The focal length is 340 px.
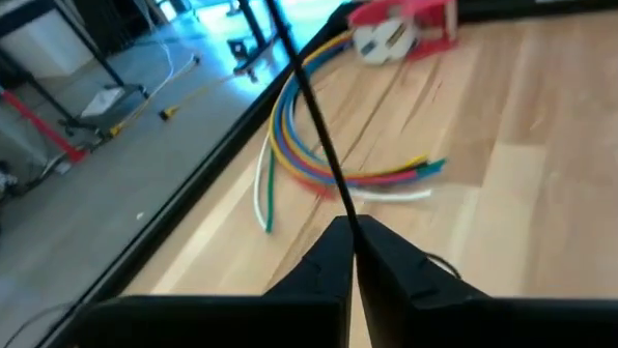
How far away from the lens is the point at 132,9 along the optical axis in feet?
12.99

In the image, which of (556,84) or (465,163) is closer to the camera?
(465,163)

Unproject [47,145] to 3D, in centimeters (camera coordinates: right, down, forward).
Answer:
(-211.0, -22.9, 272.9)

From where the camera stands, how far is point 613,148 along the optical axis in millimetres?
244

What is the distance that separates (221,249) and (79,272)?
1736 millimetres

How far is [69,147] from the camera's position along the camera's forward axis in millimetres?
2589

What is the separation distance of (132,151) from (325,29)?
7.299ft

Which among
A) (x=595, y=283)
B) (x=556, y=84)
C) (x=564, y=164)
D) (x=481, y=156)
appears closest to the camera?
(x=595, y=283)

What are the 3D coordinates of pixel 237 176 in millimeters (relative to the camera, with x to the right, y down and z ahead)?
(-80, 3, 381)

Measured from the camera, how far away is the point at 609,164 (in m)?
0.24

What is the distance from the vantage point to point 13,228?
2.16 m

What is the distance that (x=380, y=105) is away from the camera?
0.38 metres

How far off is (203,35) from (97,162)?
194.2cm

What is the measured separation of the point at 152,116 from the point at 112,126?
0.36m

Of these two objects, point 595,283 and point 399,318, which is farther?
point 595,283

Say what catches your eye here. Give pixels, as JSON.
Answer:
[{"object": "cord", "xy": [372, 179]}]

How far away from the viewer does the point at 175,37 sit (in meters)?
3.99

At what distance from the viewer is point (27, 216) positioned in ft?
7.27
